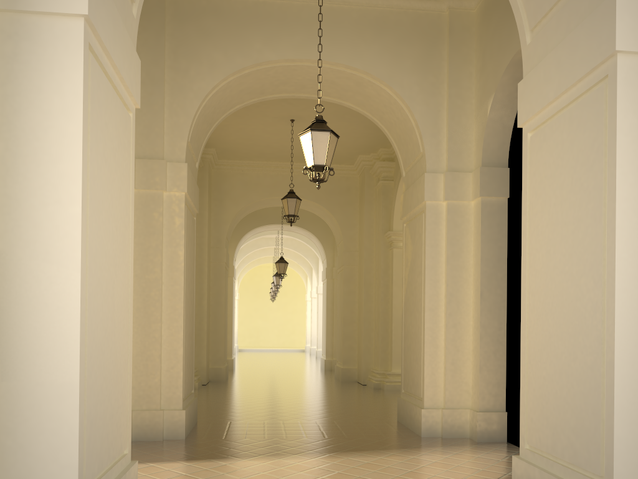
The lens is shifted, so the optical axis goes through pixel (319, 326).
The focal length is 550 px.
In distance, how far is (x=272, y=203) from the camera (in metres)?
17.4

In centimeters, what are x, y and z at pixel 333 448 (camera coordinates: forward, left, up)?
(737, -19, -165)

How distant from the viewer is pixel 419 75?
27.2 ft

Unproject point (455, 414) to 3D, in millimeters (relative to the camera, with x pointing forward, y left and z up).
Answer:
(8199, -2055, -1318)

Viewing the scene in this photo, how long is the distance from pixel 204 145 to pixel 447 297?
481 cm

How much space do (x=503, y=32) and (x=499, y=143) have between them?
1.43 meters

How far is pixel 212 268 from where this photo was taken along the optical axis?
16352mm

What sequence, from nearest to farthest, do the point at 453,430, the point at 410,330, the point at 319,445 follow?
the point at 319,445 < the point at 453,430 < the point at 410,330

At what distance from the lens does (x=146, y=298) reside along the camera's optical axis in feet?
25.5

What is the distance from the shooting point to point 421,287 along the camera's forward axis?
8.49 metres

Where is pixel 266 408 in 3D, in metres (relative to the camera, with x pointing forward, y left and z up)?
(11.04, 1.07, -1.65)

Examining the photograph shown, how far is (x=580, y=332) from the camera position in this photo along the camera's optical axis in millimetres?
4234

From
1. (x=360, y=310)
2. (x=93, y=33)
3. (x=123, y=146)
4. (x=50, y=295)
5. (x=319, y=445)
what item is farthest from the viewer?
(x=360, y=310)

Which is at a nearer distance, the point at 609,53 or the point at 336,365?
the point at 609,53

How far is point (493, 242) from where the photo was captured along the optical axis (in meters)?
7.99

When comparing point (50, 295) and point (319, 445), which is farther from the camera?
point (319, 445)

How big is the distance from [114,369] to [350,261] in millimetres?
12957

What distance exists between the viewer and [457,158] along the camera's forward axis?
8.25m

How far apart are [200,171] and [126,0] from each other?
11.2 m

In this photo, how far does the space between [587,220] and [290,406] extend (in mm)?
7964

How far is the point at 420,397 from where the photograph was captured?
8.60 m

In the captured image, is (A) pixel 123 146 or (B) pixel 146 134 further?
(B) pixel 146 134

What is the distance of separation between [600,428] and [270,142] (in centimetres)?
1254
